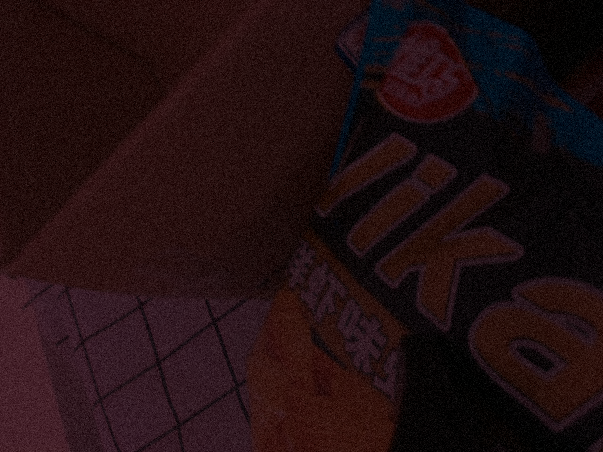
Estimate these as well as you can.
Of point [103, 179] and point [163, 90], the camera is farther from point [163, 90].
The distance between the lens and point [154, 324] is 14.4 inches.
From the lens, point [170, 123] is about 6.1 inches away.
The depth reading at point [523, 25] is 7.7 inches.
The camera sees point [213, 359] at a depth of 13.0 inches.
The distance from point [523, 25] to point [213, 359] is 9.2 inches.
